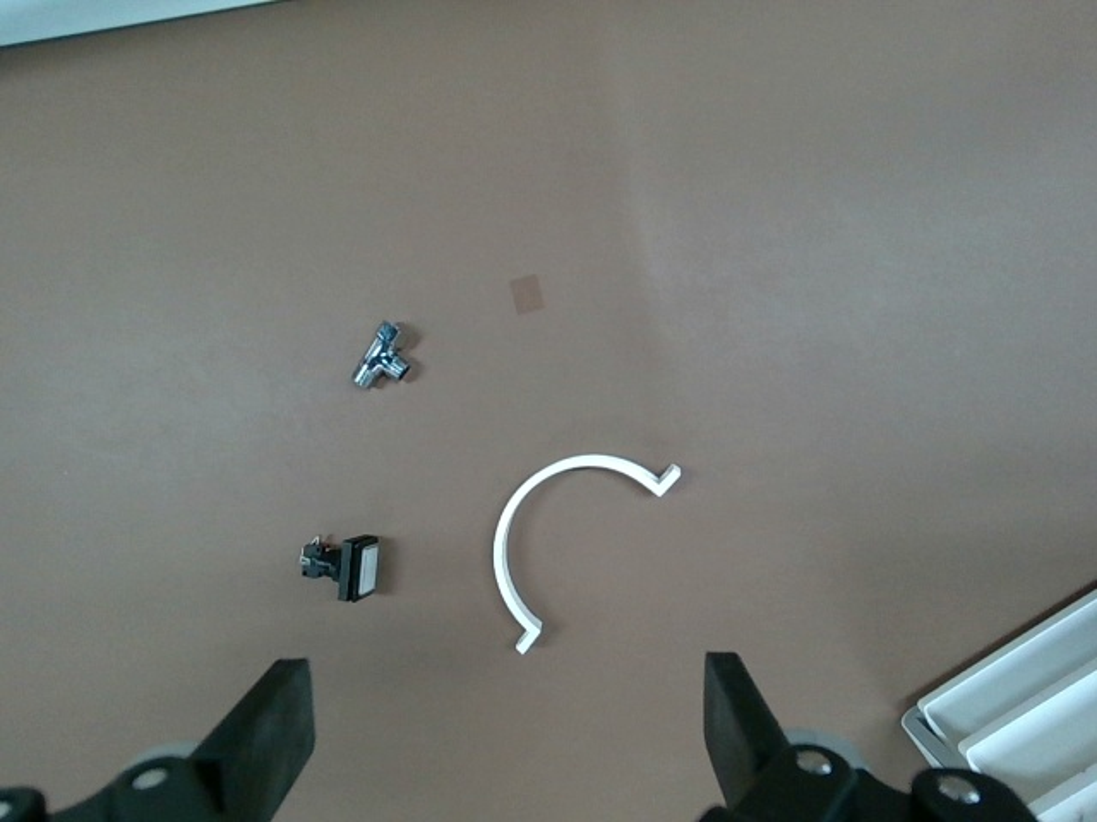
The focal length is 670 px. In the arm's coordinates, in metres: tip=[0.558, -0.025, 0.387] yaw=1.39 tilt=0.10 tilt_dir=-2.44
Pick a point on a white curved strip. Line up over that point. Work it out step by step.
White curved strip: at (588, 461)
Going straight down, the gripper lands at: (578, 480)
Error right in the image ≈ 0.009 m
Error up in the image ≈ 0.017 m
Image right, in the arm's axes = (cos(yaw), sin(yaw)) = (cos(1.39), sin(1.39)) = (0.180, 0.984)
Image up, in the arm's axes = (-sin(yaw), cos(yaw)) = (-0.984, 0.180)
Move = error right · image right + error up · image up = 0.009 · (0.180, 0.984) + 0.017 · (-0.984, 0.180) = (-0.015, 0.012) m
Goal = tip + move = (0.558, -0.025) + (-0.015, 0.012) = (0.543, -0.013) m
Distance to move = √((-0.015)² + 0.012²) = 0.019 m
Lined up before the move (within 0.02 m)? 0.019 < 0.02, so yes
